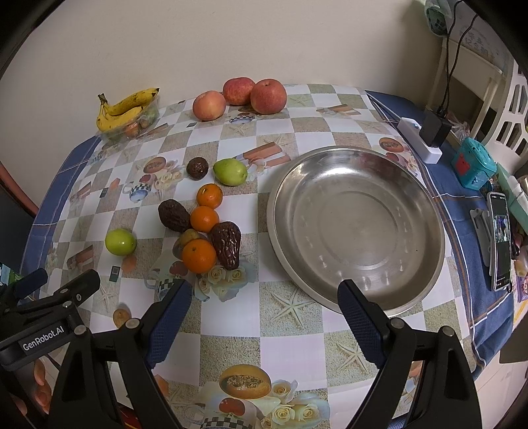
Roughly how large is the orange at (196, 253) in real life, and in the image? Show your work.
True span ≈ 3.8 cm
Edges: (188, 243), (210, 269)
Apparent span = √((210 - 188)² + (269 - 243)²) = 34 px
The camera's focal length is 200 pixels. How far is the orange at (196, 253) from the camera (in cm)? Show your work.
Depth = focal length × true span / apparent span = 200 × 3.8 / 34 = 22.4 cm
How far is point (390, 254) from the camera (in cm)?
21.8
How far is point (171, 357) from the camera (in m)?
0.181
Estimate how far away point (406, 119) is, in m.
0.313
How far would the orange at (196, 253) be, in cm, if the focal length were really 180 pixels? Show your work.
Depth = focal length × true span / apparent span = 180 × 3.8 / 34 = 20.1 cm
